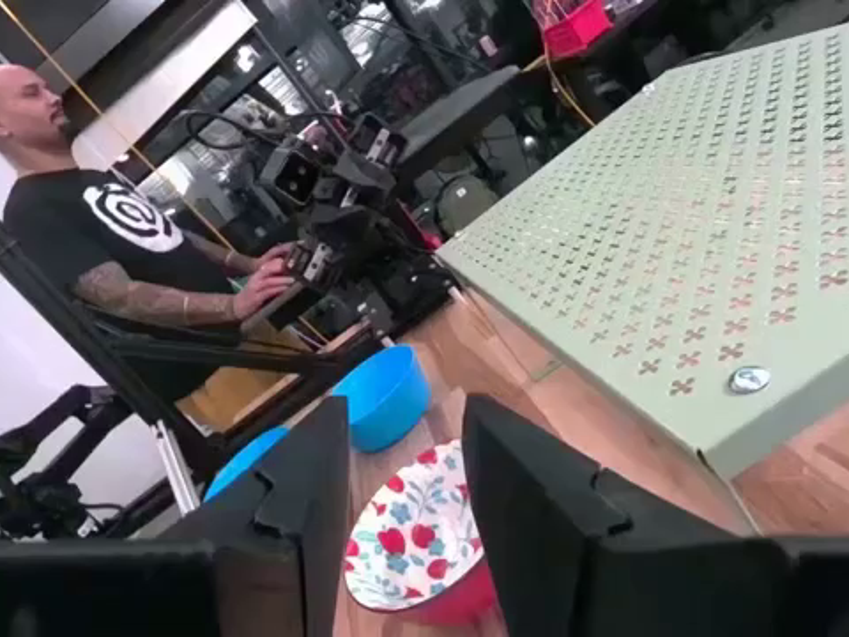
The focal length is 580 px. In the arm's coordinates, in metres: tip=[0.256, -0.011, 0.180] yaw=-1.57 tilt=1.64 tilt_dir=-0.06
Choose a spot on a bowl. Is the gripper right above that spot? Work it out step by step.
Bowl: pixel (414, 568)
Going straight down, the gripper lands at: (586, 628)
Error right in the picture: about -0.102 m
Error up in the picture: about 0.203 m
Picture right, in the arm's axes = (cos(yaw), sin(yaw)) = (cos(-1.57), sin(-1.57)) = (0.001, -1.000)
Picture up, in the arm's axes = (-sin(yaw), cos(yaw)) = (1.000, 0.001)
Move = error right * picture right + error up * picture up = -0.102 * (0.001, -1.000) + 0.203 * (1.000, 0.001) = (0.203, 0.102) m
Target = tip + move = (0.256, -0.011) + (0.203, 0.102) = (0.459, 0.091) m
Length of the move = sqrt(0.203^2 + 0.102^2) = 0.227 m
Lined up (within 0.02 m)? 0.227 >= 0.02, so no
